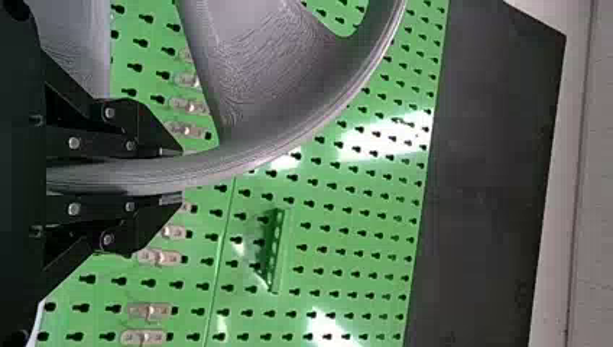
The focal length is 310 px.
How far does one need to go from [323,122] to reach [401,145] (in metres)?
0.71

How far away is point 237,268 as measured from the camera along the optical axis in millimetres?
649

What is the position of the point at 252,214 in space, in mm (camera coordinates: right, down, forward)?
(-118, 81, 663)

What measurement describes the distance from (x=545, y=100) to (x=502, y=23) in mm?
324

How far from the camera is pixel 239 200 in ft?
2.15

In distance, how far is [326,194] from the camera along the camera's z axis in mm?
728

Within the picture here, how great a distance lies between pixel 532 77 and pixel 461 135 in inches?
15.82

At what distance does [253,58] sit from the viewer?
145 mm

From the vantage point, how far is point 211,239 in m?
0.64

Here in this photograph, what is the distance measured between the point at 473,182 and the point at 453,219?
14.0 cm

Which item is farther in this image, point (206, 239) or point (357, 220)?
point (357, 220)

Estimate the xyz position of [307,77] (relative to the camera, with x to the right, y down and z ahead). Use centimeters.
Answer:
(0.0, -4.9, 15.5)

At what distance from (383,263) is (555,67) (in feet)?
3.36

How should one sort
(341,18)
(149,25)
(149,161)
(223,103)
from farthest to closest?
(341,18) > (149,25) > (223,103) > (149,161)

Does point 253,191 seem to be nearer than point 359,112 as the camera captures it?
Yes

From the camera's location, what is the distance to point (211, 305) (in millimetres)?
627

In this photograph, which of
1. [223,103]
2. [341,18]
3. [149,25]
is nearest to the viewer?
[223,103]

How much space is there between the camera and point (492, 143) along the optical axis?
102.4cm

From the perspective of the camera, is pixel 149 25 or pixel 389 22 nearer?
pixel 389 22

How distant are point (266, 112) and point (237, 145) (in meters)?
0.02

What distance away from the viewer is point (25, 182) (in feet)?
0.25

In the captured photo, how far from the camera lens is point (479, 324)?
3.282 ft

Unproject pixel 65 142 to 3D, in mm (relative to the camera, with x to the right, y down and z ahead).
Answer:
(-70, -10, 89)
